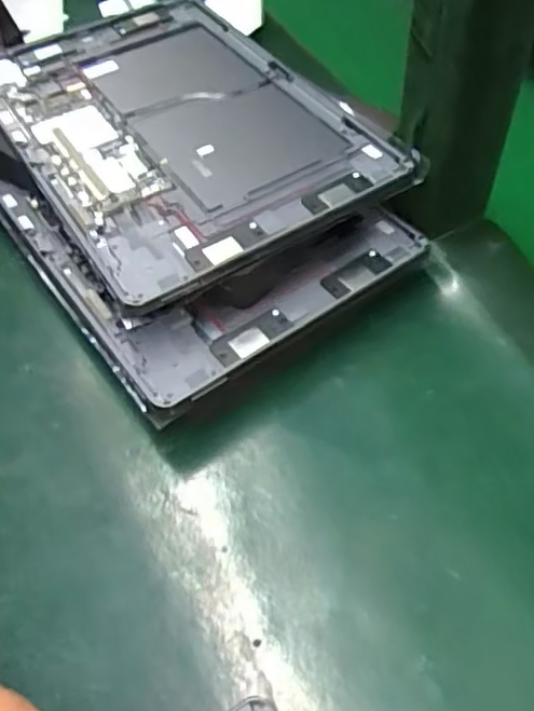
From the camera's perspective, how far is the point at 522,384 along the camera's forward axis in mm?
319

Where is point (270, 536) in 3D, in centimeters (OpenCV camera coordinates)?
(0.2, 7.7, 29.0)

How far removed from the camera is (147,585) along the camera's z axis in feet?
0.92

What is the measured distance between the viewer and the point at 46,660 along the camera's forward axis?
0.27 metres

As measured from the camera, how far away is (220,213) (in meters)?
0.34

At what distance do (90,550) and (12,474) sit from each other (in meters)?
0.06

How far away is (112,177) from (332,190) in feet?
0.39

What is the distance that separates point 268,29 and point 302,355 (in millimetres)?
323

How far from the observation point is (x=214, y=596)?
10.89 inches

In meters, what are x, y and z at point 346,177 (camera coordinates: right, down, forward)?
(0.042, -0.093, 0.343)

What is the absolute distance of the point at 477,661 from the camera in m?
0.25

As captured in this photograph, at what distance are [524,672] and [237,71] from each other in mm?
355

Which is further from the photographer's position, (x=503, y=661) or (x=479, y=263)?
(x=479, y=263)

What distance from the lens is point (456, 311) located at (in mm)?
348

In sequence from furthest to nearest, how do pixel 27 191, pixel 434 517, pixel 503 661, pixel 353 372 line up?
1. pixel 27 191
2. pixel 353 372
3. pixel 434 517
4. pixel 503 661

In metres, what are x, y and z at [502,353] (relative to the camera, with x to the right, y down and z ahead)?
(0.119, -0.001, 0.332)

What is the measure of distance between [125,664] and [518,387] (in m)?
0.21

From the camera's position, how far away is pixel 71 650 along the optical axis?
268 mm

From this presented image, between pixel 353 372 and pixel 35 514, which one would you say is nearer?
pixel 35 514

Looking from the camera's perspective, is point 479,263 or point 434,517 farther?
point 479,263

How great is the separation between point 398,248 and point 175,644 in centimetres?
21.6

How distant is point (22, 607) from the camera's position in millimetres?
278

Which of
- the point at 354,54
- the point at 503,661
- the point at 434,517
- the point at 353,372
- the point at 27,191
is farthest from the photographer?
the point at 354,54
